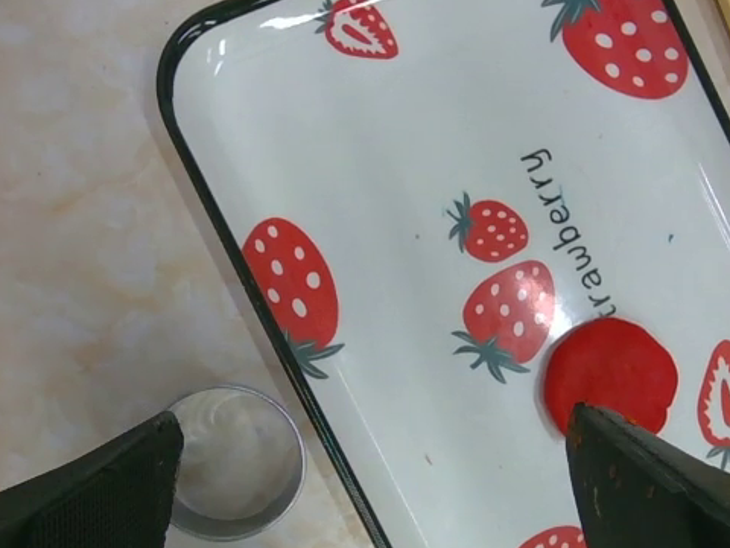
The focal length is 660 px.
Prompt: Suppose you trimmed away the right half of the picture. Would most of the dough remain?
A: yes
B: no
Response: B

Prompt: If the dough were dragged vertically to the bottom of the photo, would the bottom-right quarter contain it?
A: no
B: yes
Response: B

